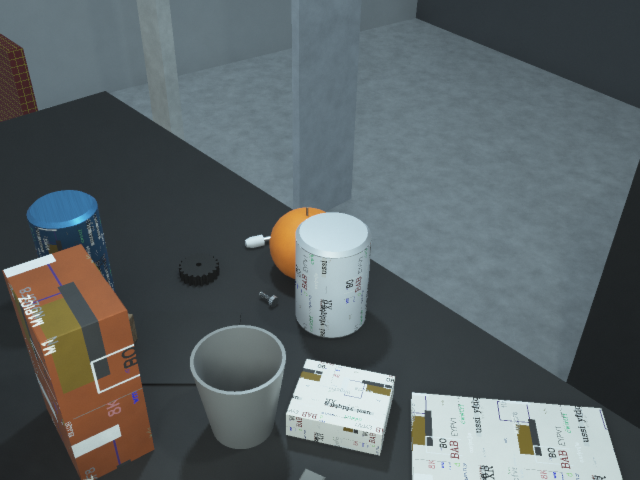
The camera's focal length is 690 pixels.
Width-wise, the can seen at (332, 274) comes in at 0.07 m.
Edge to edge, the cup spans 0.07 m.
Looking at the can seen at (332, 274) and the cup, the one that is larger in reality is the can.
